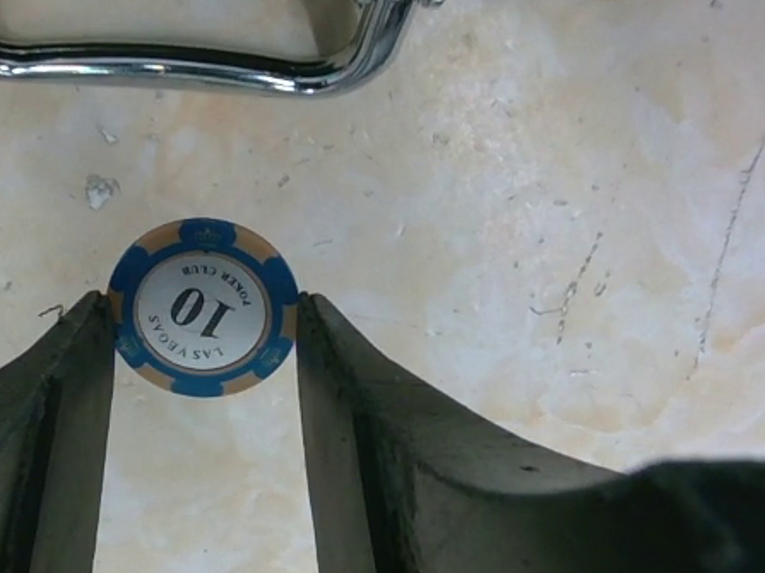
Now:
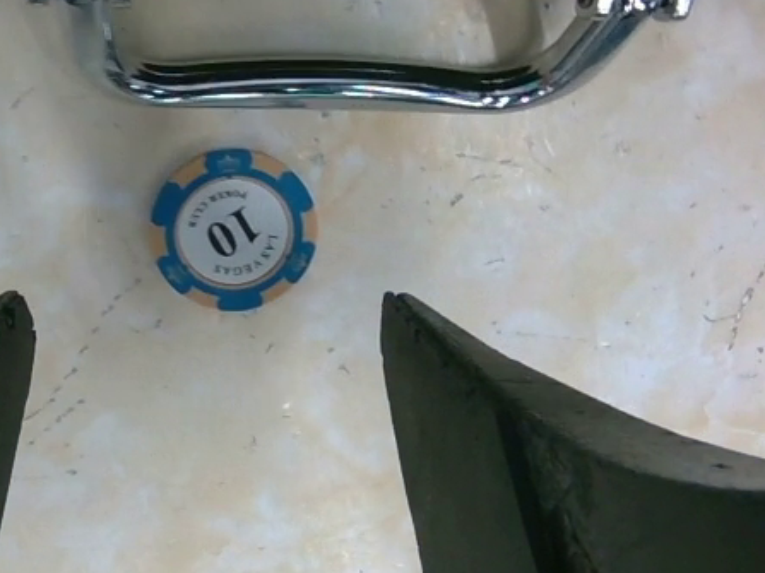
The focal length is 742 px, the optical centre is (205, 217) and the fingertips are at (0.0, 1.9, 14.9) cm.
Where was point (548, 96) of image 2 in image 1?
[352, 83]
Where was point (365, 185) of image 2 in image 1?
[197, 164]
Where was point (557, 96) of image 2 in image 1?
[360, 84]
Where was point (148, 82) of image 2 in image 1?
out of view
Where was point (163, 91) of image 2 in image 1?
[4, 65]
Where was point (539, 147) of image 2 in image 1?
[359, 136]
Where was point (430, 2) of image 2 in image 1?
out of view
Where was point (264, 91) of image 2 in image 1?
[93, 68]
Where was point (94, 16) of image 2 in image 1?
out of view
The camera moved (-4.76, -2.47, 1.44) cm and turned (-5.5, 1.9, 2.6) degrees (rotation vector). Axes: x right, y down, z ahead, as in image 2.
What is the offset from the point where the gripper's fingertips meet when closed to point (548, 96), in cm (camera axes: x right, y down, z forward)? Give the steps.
In image 1: (352, 83)
Lens distortion: small
With the camera's turn undone = (352, 83) rotated by (5.5, -1.9, -2.6) degrees = (322, 3)
Parallax in x = 322 - 548 = -226 px
Pixels from centre = 322 - 205 = 117 px
Depth = (focal length · move right - pixels from centre · move ahead) / parallax = (742 · (-4.76) - 117 · 1.44) / (-226) = (-3531.92 - 168.48) / (-226) = -3700.4 / (-226) = 16.4 cm
Right of the camera = (x - centre x) · depth / focal length = (548 - 205) · 16.4 / 742 = 7.6 cm
Down from the camera = (y - centre y) · depth / focal length = (96 - 217) · 16.4 / 742 = -2.7 cm
From the fingertips = (right, down, depth) - fingertips = (7.6, -2.7, 16.4) - (0.0, 1.9, 14.9) = (7.6, -4.6, 1.5) cm
If I closed now, would that point be between the fingertips? no
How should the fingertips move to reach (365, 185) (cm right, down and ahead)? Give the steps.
In image 1: (197, 164)
Lens distortion: small
With the camera's turn undone = (197, 164) rotated by (5.5, -1.9, -2.6) degrees = (168, 93)
Parallax in x = 168 - 365 = -197 px
Pixels from centre = 168 - 205 = -37 px
Depth = (focal length · move right - pixels from centre · move ahead) / parallax = (742 · (-4.76) - (-37) · 1.44) / (-197) = (-3531.92 - (-53.28)) / (-197) = -3478.64 / (-197) = 17.7 cm
Right of the camera = (x - centre x) · depth / focal length = (365 - 205) · 17.7 / 742 = 3.8 cm
Down from the camera = (y - centre y) · depth / focal length = (185 - 217) · 17.7 / 742 = -0.8 cm
From the fingertips = (right, down, depth) - fingertips = (3.8, -0.8, 17.7) - (0.0, 1.9, 14.9) = (3.8, -2.7, 2.8) cm
If I closed now, would that point be between the fingertips? no
